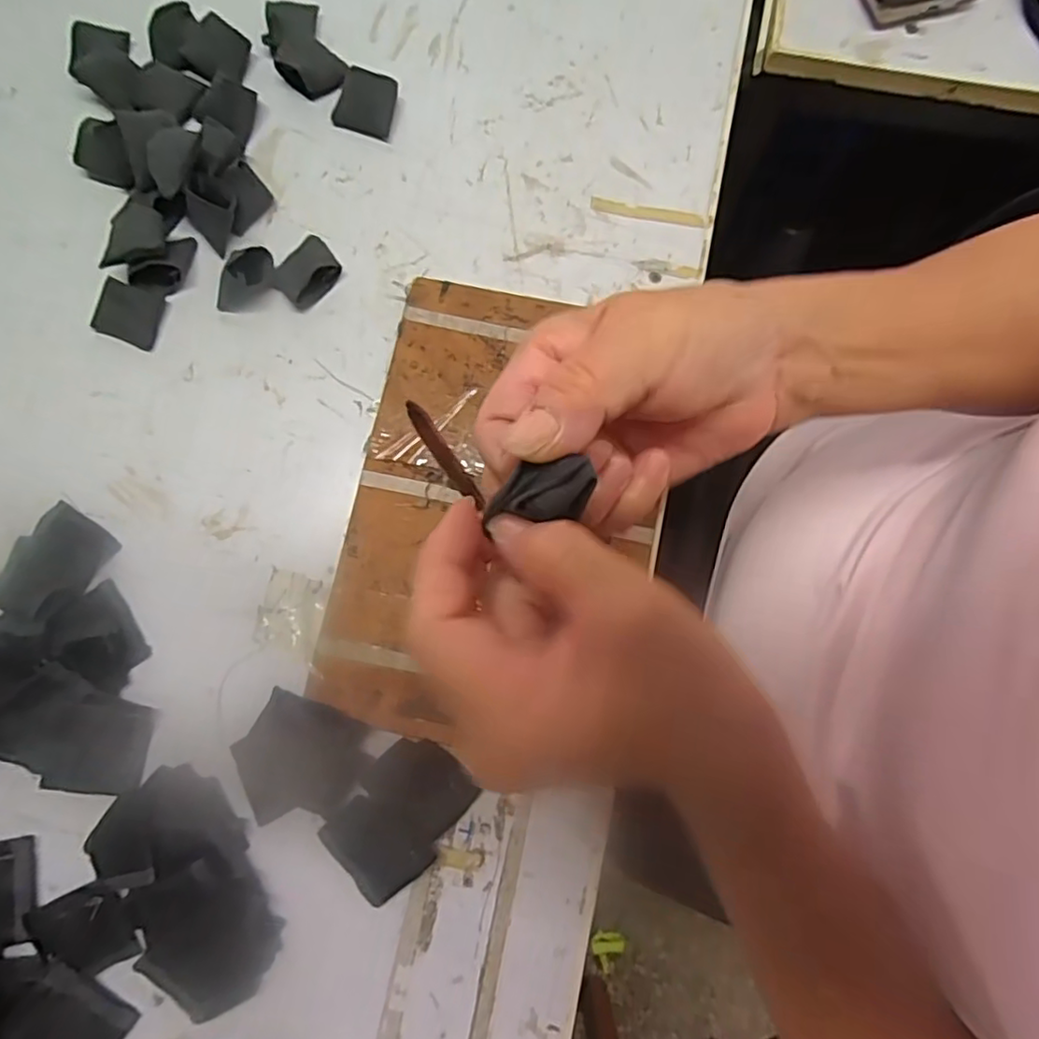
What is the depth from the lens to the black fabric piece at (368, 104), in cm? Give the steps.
Opposite edges: (377, 73), (357, 134)
True size parallel to the image plane ≈ 4.4 cm
Size in pixels = √((377 − 357)² + (134 − 73)²) = 64 px
Focal length ≈ 630 px
Depth = focal length × true size / size in pixels = 630 × 4.4 / 64 = 43.3 cm
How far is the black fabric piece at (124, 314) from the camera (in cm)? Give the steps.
Opposite edges: (97, 301), (162, 322)
True size parallel to the image plane ≈ 4.4 cm
Size in pixels = √((162 − 97)² + (322 − 301)²) = 68 px
Depth = focal length × true size / size in pixels = 630 × 4.4 / 68 = 40.8 cm
